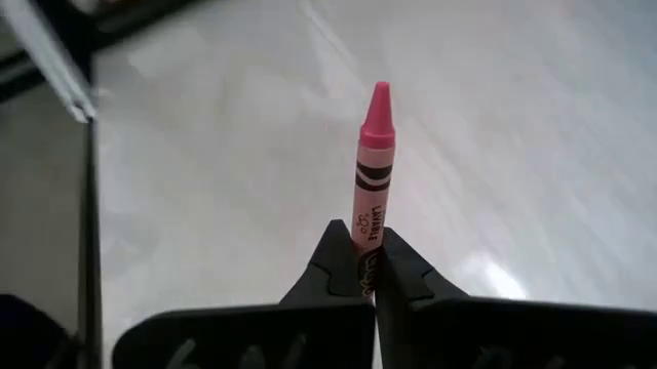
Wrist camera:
From this vantage point, how far off is the spot at pixel (383, 272), in metres?
0.080m

Camera distance of the pink crayon located at (374, 163), in metres?
0.076m

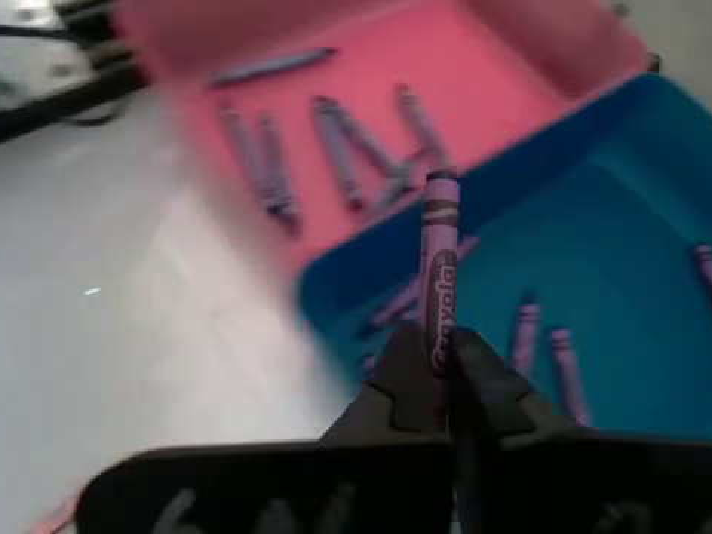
From this vantage point, how far off is the single crayon located at (439, 275), in metres?
0.103m

Camera distance of the pink tray located at (506, 74), in metres?
0.347m

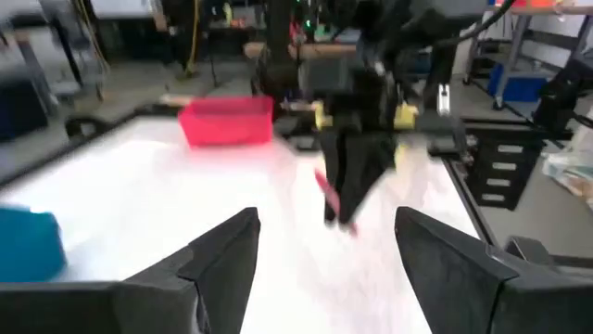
From this vantage point, how far off is the spot at pixel (470, 221), in metres?
0.417m

Camera distance of the spot at pixel (435, 165), in metres?
0.567m

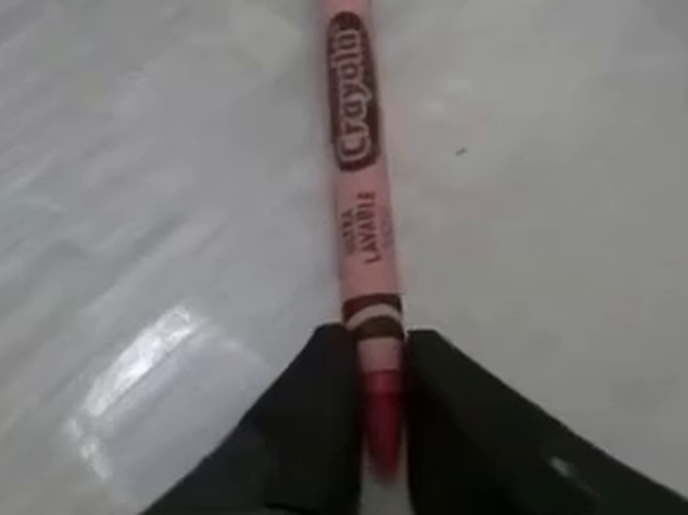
From this vantage point, how far off is the spot at pixel (171, 150), in metres?
0.115m

Camera distance of the spot at pixel (270, 466), in metres?
0.068m

